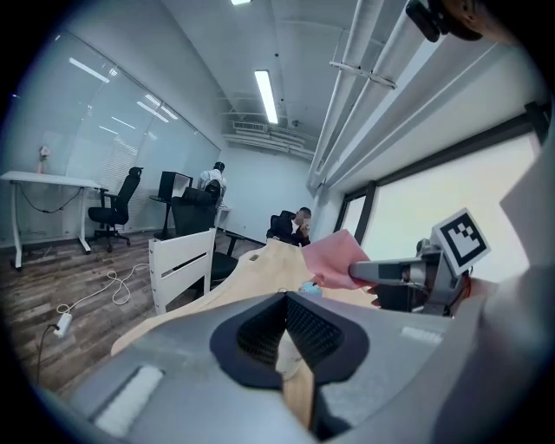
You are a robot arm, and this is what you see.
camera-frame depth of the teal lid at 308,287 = 167 millimeters
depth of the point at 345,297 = 522 millimeters
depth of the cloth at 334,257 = 205 millimeters
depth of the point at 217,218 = 3206 millimeters
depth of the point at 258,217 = 3514 millimeters
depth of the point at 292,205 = 3430 millimeters
